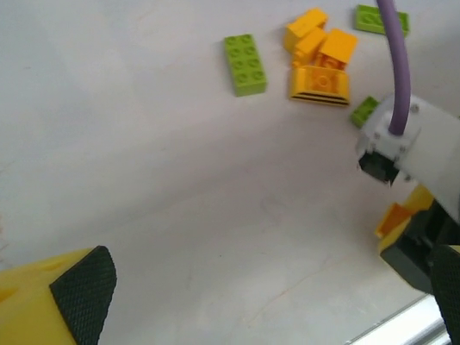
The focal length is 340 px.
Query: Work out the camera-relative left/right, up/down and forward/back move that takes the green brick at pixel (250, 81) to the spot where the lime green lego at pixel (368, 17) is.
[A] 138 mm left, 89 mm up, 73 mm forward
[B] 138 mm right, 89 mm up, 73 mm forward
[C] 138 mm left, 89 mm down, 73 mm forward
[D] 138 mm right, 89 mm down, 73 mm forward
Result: B
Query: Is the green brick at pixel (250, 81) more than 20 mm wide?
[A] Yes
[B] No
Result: A
